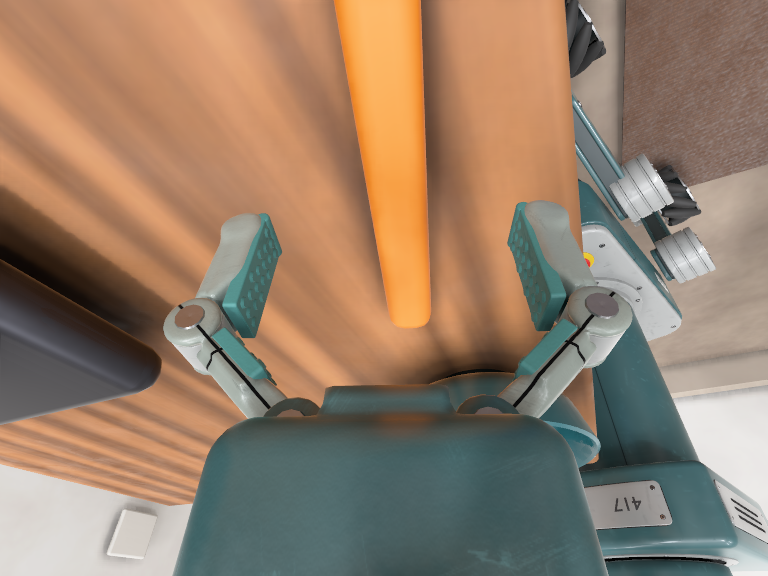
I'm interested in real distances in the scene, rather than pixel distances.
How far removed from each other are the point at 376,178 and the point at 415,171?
0.013 meters

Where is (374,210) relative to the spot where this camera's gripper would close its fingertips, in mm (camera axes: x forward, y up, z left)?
(28, 10, 6)

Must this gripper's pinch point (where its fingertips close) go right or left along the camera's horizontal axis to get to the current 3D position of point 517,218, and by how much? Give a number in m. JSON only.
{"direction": "right", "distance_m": 0.035}

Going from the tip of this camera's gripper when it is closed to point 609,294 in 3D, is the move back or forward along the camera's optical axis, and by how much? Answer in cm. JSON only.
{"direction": "back", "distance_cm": 3.2}

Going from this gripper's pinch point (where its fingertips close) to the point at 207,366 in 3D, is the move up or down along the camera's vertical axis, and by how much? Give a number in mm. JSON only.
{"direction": "down", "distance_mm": 36}

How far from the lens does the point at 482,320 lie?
22.8cm

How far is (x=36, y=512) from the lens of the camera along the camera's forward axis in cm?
146.0

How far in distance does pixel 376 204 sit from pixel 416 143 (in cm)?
2.7

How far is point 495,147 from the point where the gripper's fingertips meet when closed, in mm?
55

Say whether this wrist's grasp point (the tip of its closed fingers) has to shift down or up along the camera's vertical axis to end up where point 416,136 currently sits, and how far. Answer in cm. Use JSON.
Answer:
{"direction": "up", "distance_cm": 2.8}

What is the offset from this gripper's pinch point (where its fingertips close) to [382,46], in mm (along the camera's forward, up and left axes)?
(-17, 43, 3)

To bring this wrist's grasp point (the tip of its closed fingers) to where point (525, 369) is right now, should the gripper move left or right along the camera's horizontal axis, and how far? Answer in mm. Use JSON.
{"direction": "right", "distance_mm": 26}

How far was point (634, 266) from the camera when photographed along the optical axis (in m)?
0.625

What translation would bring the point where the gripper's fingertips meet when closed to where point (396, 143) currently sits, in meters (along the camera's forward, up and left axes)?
(0.004, 0.026, -0.002)

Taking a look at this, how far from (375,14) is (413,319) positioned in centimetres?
13.0

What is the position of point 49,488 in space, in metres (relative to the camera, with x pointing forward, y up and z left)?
(1.514, -0.767, 1.280)

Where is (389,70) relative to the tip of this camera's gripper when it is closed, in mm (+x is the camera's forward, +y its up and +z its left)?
(-13, 40, 1)

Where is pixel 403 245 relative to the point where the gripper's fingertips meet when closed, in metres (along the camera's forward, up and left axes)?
(0.038, -0.002, -0.005)

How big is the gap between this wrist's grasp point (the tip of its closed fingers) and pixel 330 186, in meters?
0.050

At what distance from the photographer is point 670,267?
2.354 feet
